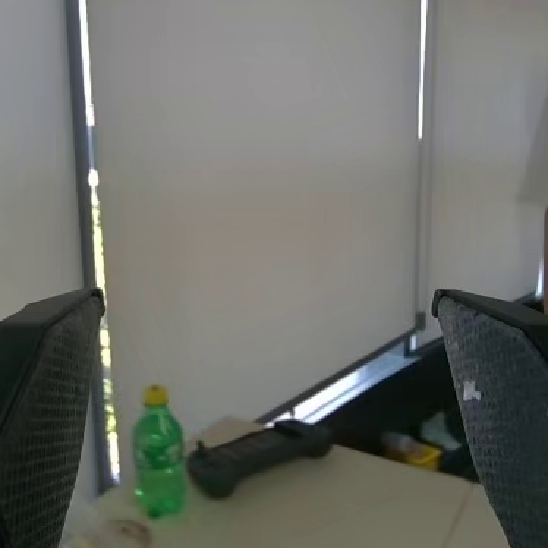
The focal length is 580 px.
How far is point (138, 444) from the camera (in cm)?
69.1
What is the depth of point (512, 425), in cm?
8.0
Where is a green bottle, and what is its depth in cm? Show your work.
Position in the image: (158, 450)
Edges: (155, 385), (162, 516)
Apparent span = sqrt((162 - 155)^2 + (516 - 385)^2) = 131 px
Physical span: about 15.8 cm
Depth = focal length * physical span / apparent span = 580 * 15.8 / 131 = 70.0 cm
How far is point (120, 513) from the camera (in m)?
0.702
